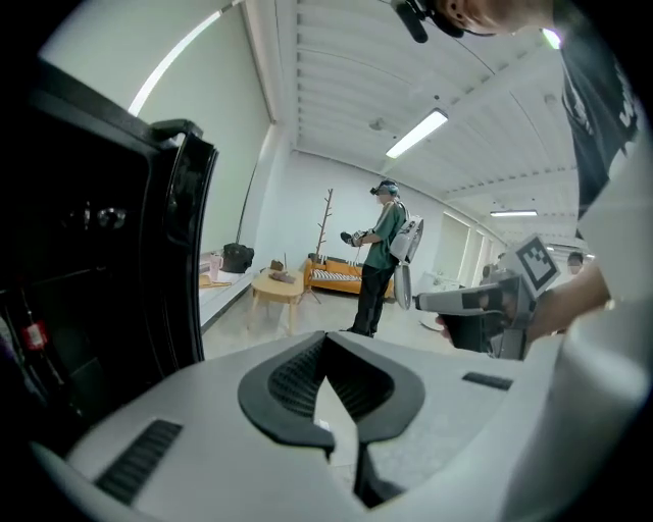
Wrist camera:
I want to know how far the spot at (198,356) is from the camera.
0.18 meters.
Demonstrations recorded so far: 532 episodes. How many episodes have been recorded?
532 episodes
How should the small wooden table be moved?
Clear the items off its top first, then lift it by its sturdy parts and keep it level.
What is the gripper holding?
Nothing, it's empty.
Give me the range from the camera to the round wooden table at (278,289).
1.36 meters.
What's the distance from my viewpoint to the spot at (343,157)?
2.83 meters.
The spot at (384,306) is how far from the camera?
2.76 meters.
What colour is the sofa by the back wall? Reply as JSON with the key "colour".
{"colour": "orange"}
